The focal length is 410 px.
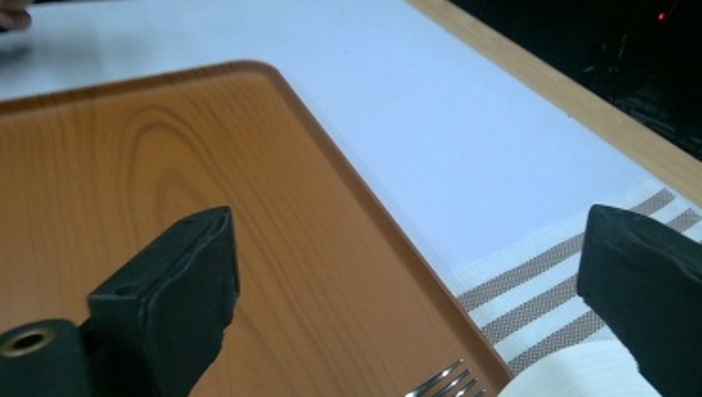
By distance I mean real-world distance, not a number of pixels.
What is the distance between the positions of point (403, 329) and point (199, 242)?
0.586 feet

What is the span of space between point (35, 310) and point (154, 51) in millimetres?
293

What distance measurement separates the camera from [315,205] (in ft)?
0.959

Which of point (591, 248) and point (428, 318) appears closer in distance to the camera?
point (591, 248)

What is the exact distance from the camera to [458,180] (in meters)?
0.322

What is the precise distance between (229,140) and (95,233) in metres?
0.118

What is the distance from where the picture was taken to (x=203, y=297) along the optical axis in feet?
0.241

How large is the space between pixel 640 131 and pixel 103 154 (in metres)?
0.492

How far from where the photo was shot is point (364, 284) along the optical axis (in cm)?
25.0

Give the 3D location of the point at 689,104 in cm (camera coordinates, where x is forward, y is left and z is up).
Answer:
(144.1, -124.2, 34.4)

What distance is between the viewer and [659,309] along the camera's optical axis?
6.7cm

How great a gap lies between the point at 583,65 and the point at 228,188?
71.17 inches

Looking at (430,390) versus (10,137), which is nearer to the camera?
(430,390)

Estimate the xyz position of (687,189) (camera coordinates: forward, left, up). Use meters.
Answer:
(0.346, -0.297, 0.007)

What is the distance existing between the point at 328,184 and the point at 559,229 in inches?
6.77

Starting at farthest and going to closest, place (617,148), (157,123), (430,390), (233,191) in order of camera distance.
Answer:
(617,148) → (157,123) → (233,191) → (430,390)

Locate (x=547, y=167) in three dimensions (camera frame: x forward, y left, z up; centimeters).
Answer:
(34.0, -16.7, 2.6)

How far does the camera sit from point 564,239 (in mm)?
285

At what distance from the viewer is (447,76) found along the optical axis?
43.4 centimetres

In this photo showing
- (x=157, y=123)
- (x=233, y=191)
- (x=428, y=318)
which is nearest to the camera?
(x=428, y=318)

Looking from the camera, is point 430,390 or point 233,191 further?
point 233,191

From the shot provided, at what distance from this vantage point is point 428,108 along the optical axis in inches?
15.35

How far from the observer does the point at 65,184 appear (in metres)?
0.289
